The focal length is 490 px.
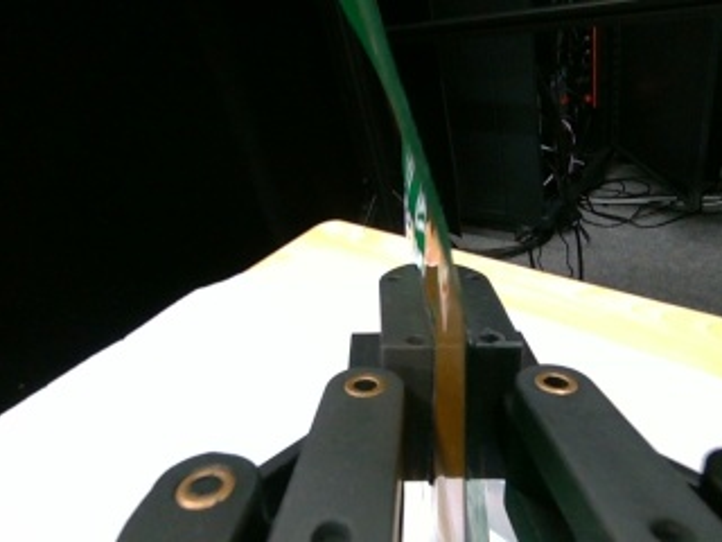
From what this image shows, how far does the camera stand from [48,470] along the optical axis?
1.070ft

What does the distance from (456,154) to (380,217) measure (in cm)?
36.2

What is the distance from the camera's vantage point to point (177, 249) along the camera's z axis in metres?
1.19

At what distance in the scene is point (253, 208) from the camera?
129.1 cm

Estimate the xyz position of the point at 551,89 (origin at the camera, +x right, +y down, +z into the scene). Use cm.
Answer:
(62.0, -59.1, 155.6)

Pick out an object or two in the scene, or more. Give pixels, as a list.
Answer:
- packet [441,339]

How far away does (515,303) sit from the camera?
367 mm

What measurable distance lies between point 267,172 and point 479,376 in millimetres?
1271

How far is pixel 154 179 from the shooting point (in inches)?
43.50

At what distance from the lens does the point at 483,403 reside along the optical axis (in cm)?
7.6

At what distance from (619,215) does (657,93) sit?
39.5 centimetres

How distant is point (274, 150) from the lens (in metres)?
1.28

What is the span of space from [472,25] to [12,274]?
104.9 centimetres

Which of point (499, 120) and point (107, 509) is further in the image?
point (499, 120)

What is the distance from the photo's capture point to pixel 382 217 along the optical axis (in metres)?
1.47

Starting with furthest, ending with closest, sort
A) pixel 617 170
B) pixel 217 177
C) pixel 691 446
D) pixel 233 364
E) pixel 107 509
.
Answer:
pixel 617 170 > pixel 217 177 > pixel 233 364 > pixel 107 509 > pixel 691 446

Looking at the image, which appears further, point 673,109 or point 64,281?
point 673,109

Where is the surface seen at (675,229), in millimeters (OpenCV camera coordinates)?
(992, -132, 1487)
